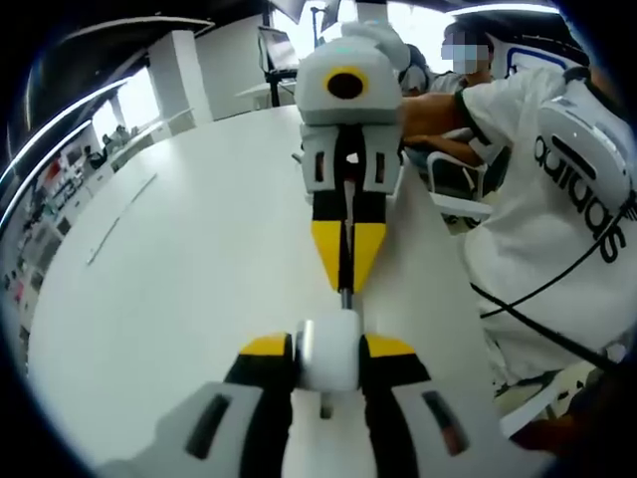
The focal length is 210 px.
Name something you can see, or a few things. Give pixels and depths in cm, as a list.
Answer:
- white block-shaped charger adapter [329,354]: 9.4 cm
- white table [179,290]: 17.0 cm

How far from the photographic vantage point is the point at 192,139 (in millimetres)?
564

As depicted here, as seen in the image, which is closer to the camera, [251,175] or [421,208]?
[421,208]

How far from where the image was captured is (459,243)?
401 mm

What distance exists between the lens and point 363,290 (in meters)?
0.156

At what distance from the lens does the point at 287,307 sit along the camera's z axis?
15.4cm

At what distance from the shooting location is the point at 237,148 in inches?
15.64

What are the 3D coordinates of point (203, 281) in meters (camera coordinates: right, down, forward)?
(-0.114, 0.041, 0.176)

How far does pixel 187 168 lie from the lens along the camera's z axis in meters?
0.375

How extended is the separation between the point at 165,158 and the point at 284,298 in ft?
2.100

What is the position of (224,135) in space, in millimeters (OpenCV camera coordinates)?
(-278, -289, 497)

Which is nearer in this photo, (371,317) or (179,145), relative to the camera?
(371,317)

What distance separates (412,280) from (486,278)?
0.267 m

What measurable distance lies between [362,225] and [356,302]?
57mm

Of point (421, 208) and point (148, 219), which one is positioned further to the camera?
point (148, 219)

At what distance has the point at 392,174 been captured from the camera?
0.475ft

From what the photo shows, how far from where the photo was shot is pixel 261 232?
21.2 cm

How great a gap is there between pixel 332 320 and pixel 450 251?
0.134 metres
